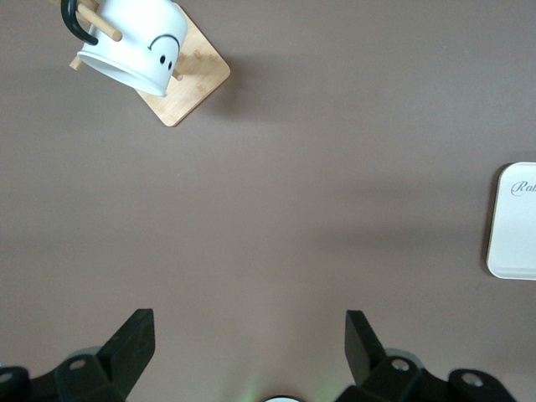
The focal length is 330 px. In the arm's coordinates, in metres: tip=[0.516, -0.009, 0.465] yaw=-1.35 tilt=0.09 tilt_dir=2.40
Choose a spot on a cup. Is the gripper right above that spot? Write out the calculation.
Cup: at (140, 60)
Spot straight below the gripper: (283, 202)
Offset right in the picture ≈ -0.132 m
Offset up in the picture ≈ 0.184 m
Picture right, in the arm's axes = (cos(yaw), sin(yaw)) = (cos(-1.35), sin(-1.35)) = (0.219, -0.976)
Picture up, in the arm's axes = (-sin(yaw), cos(yaw)) = (0.976, 0.219)
Move = offset right × picture right + offset up × picture up = -0.132 × (0.219, -0.976) + 0.184 × (0.976, 0.219) = (0.151, 0.169) m
Target = tip + move = (0.516, -0.009) + (0.151, 0.169) = (0.667, 0.160) m
Distance to move = √(0.151² + 0.169²) = 0.227 m
Lined up (within 0.02 m)? 0.227 ≥ 0.02, so no
